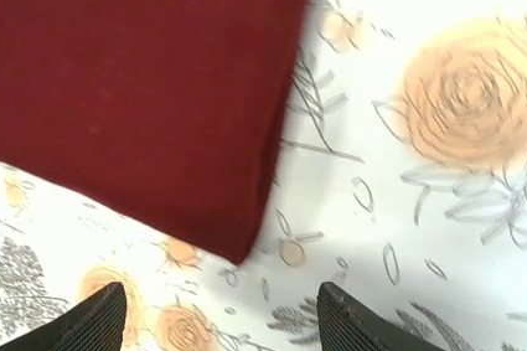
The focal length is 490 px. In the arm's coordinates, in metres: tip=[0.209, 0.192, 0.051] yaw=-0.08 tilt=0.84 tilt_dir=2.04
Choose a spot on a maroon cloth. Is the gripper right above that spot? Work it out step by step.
Maroon cloth: pixel (115, 63)
Spot straight below the gripper: (272, 266)
Offset right in the image ~ -0.062 m
Offset up in the image ~ 0.075 m
Image right, in the arm's axes = (cos(yaw), sin(yaw)) = (cos(-0.08), sin(-0.08)) = (0.997, -0.080)
Image up, in the arm's axes = (-sin(yaw), cos(yaw)) = (0.080, 0.997)
Move = offset right * image right + offset up * image up = -0.062 * (0.997, -0.080) + 0.075 * (0.080, 0.997) = (-0.056, 0.080) m
Goal = tip + move = (0.209, 0.192) + (-0.056, 0.080) = (0.153, 0.272) m
Distance to move = sqrt((-0.056)**2 + 0.080**2) = 0.098 m
Lined up (within 0.02 m)? 0.098 >= 0.02, so no
